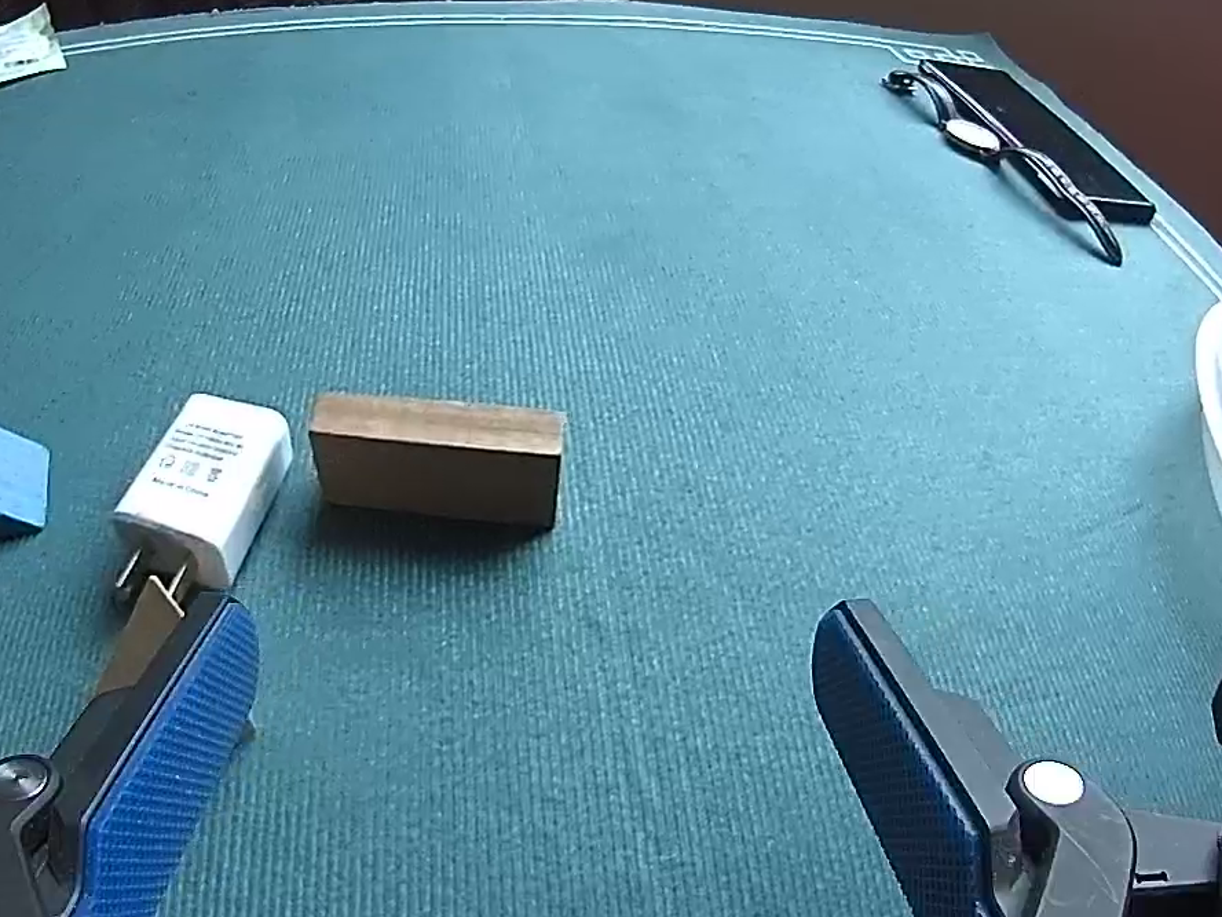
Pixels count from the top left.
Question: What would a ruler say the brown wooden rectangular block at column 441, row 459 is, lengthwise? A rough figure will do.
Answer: About 0.06 m.

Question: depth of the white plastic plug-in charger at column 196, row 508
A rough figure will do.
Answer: About 0.18 m.

